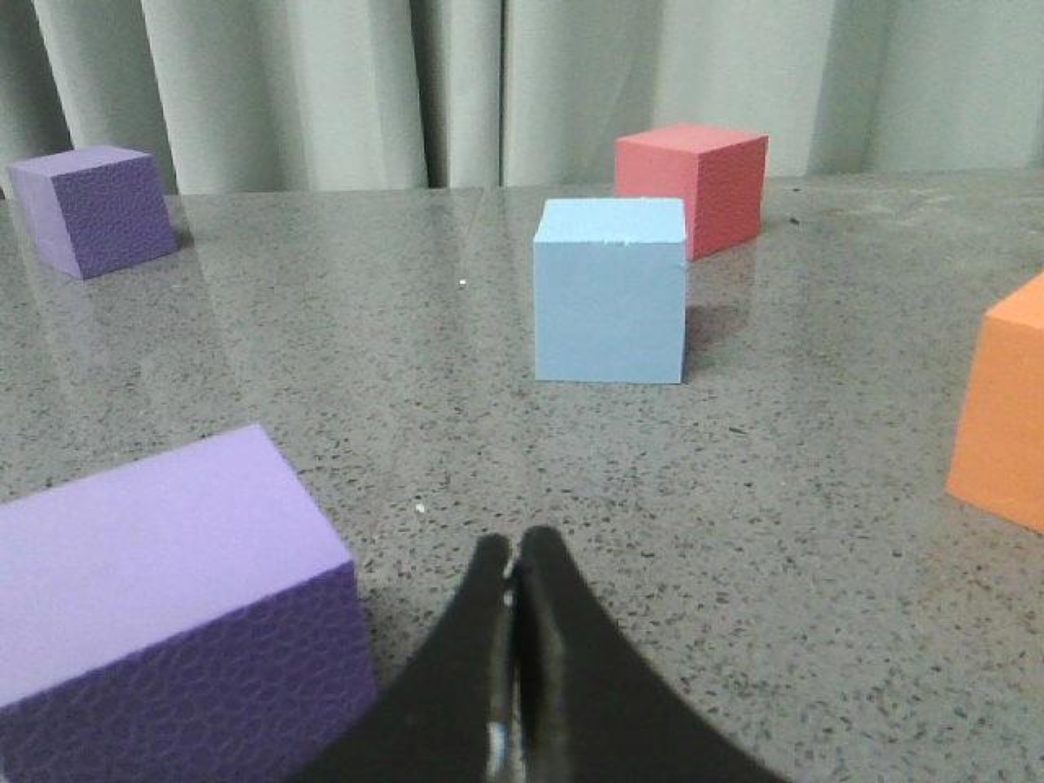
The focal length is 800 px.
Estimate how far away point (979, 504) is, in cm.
24.7
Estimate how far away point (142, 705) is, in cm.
13.5
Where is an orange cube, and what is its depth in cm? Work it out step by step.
Location: (1004, 403)
Edge pixels: (995, 305), (995, 513)
Apparent span = 513 − 305 = 208 px
True span ≈ 6.3 cm
Depth = focal length × true span ÷ apparent span = 800 × 6.3 ÷ 208 = 24.2 cm
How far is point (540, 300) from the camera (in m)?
0.320
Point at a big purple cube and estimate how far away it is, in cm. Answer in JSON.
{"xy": [172, 612], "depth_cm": 13.9}
